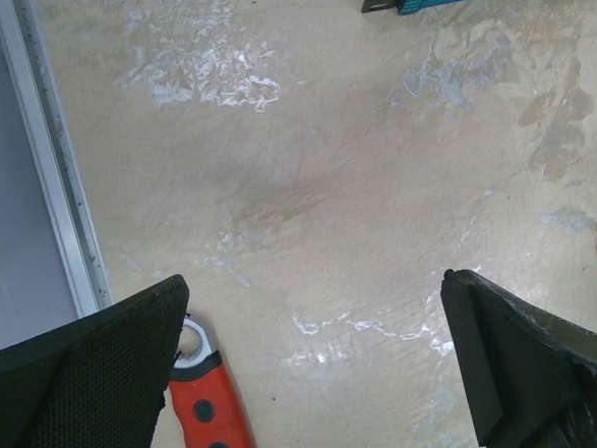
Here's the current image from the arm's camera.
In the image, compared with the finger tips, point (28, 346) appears lower.
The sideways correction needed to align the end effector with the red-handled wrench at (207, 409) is 7 centimeters to the left.
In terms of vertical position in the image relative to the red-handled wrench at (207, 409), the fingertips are further up.
